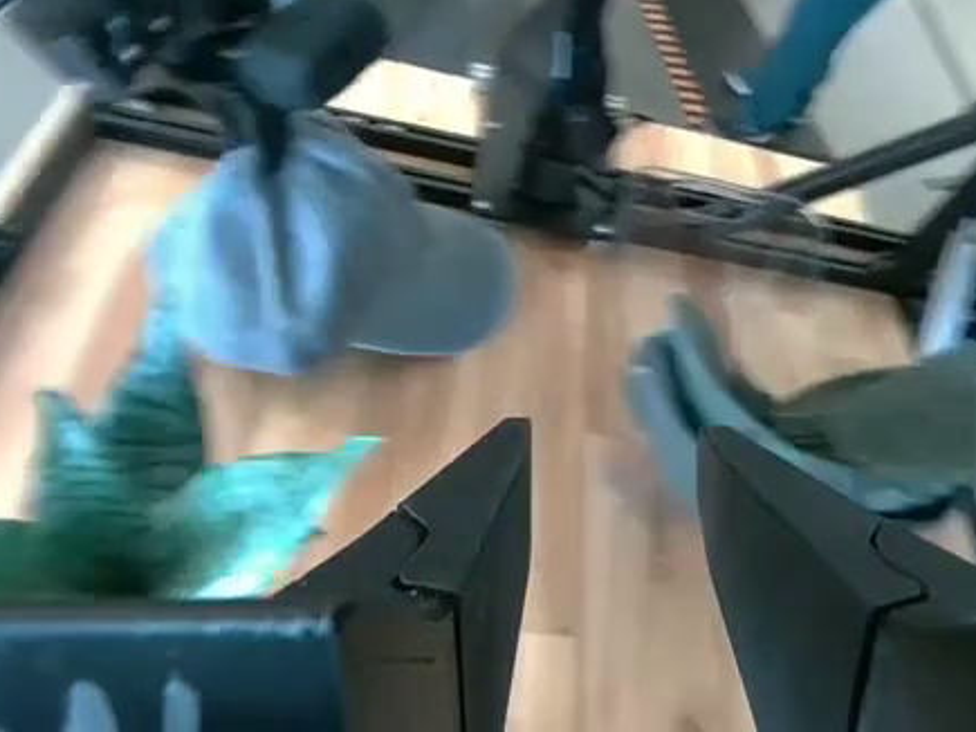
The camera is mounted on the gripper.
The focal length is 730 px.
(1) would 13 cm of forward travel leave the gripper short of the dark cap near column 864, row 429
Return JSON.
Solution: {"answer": true}
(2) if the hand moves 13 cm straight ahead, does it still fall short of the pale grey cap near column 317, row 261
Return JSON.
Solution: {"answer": true}
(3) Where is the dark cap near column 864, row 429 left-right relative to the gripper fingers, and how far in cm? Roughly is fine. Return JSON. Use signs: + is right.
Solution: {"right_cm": 17}
